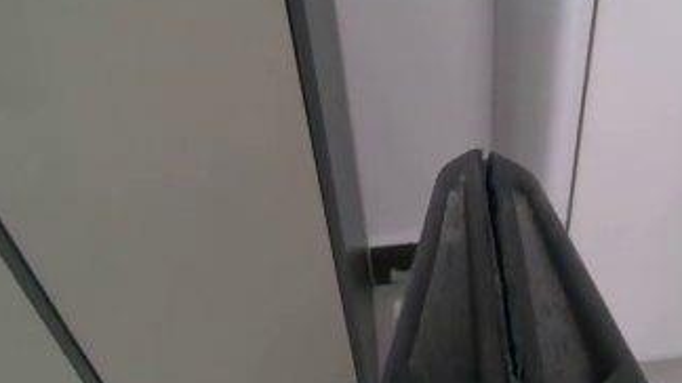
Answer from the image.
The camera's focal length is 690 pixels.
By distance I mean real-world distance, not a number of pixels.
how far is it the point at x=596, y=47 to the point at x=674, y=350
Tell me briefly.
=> Roughly 407 millimetres in a straight line.
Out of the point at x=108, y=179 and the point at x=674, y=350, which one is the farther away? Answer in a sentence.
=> The point at x=674, y=350 is more distant.
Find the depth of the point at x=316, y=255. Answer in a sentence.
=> It's about 610 millimetres away.
